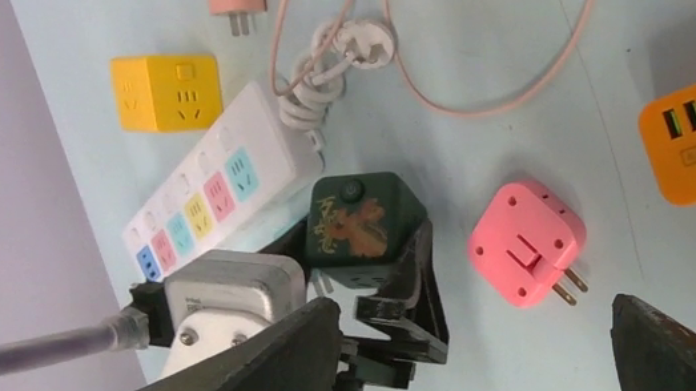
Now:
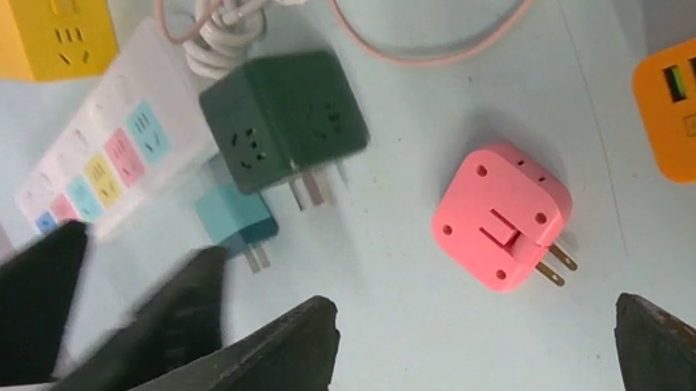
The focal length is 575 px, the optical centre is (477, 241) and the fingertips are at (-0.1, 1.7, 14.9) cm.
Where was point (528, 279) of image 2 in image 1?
[546, 298]
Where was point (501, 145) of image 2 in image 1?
[529, 181]
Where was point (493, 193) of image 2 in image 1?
[520, 221]
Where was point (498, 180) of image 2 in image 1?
[525, 210]
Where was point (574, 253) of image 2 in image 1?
[585, 277]
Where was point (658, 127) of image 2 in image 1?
[660, 158]
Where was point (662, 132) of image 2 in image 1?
[663, 163]
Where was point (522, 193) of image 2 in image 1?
[544, 222]
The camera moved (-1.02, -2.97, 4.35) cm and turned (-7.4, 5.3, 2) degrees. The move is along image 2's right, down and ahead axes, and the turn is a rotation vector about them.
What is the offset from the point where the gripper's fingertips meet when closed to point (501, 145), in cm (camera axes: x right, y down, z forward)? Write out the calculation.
Same point in image 1: (529, 181)
Lens distortion: small
With the camera's turn undone = (529, 181) rotated by (7.4, -5.3, -2) degrees = (473, 104)
Shift in y = 104 − 145 = -41 px
Pixels from centre = 104 − 241 = -137 px
Depth = (focal length × move down − pixels from centre × move ahead) / shift = (575 × (-2.97) − (-137) × 4.35) / (-41) = (-1707.75 − (-595.95)) / (-41) = -1111.8 / (-41) = 27.1 cm
Right of the camera = (x − centre x) × depth / focal length = (501 − 477) × 27.1 / 575 = 1.1 cm
Down from the camera = (y − centre y) × depth / focal length = (145 − 241) × 27.1 / 575 = -4.5 cm
From the fingertips = (right, down, depth) − fingertips = (1.1, -4.5, 27.1) − (-0.1, 1.7, 14.9) = (1.2, -6.2, 12.2) cm
Between the fingers? no
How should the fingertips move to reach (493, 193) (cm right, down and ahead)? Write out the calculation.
Same point in image 1: (520, 221)
Lens distortion: small
With the camera's turn undone = (520, 221) rotated by (7.4, -5.3, -2) degrees = (465, 145)
Shift in y = 145 − 193 = -48 px
Pixels from centre = 145 − 241 = -96 px
Depth = (focal length × move down − pixels from centre × move ahead) / shift = (575 × (-2.97) − (-96) × 4.35) / (-48) = (-1707.75 − (-417.6)) / (-48) = -1290.15 / (-48) = 26.9 cm
Right of the camera = (x − centre x) × depth / focal length = (493 − 477) × 26.9 / 575 = 0.7 cm
Down from the camera = (y − centre y) × depth / focal length = (193 − 241) × 26.9 / 575 = -2.2 cm
From the fingertips = (right, down, depth) − fingertips = (0.7, -2.2, 26.9) − (-0.1, 1.7, 14.9) = (0.8, -3.9, 12.0) cm
Between the fingers? no
